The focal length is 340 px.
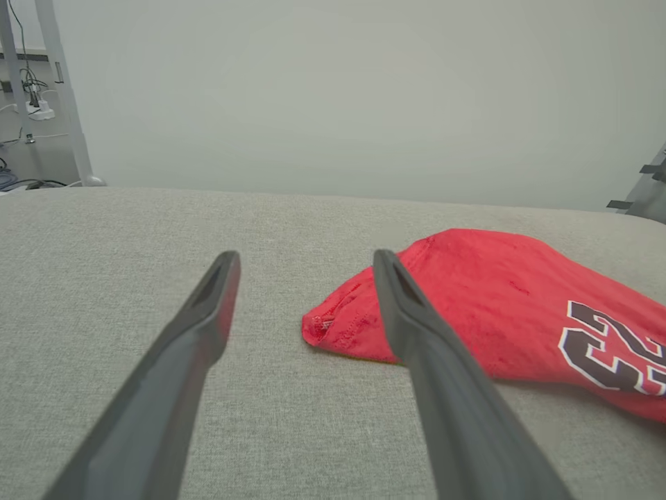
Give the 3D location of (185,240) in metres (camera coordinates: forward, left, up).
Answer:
(0.328, 0.149, 0.010)

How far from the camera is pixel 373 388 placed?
24.1 centimetres

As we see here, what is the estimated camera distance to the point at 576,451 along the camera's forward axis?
0.237 m

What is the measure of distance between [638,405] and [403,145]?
0.535 metres

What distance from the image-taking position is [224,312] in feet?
0.275

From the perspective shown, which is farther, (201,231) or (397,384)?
(201,231)

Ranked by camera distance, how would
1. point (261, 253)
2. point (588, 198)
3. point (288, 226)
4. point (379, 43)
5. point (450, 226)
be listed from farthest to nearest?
1. point (588, 198)
2. point (379, 43)
3. point (450, 226)
4. point (288, 226)
5. point (261, 253)

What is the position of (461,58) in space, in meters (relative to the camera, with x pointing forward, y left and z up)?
(0.591, -0.219, 0.328)

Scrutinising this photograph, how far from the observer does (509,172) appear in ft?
2.467

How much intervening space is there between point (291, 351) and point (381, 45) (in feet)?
1.728

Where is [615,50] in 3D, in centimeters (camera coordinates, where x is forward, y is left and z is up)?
(62.0, -49.9, 35.3)

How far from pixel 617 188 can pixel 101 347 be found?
103.0 centimetres

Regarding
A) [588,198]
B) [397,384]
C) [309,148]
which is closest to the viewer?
[397,384]

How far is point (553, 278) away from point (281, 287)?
25.2 cm

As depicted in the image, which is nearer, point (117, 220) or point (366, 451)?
point (366, 451)

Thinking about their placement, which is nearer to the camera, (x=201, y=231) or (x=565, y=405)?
(x=565, y=405)

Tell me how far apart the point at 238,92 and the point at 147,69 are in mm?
156

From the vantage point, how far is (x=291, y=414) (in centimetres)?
21.6

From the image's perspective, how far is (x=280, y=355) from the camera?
0.245m

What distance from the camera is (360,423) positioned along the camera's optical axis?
0.221m

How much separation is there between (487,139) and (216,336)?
0.739 meters

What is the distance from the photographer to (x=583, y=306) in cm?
31.0

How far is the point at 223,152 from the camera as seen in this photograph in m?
0.634
